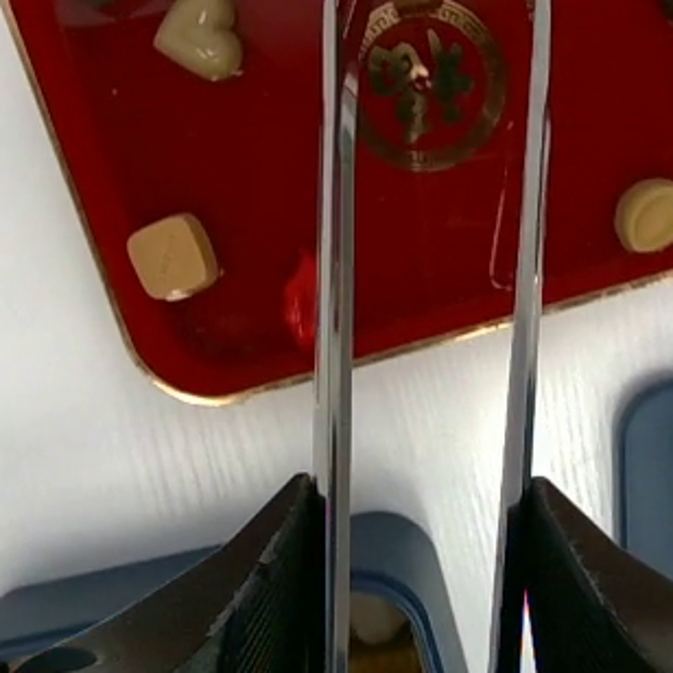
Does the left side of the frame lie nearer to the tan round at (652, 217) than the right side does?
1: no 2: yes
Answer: 1
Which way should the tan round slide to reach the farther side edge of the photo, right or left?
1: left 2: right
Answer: 1
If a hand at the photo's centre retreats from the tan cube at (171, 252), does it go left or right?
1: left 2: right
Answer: 2
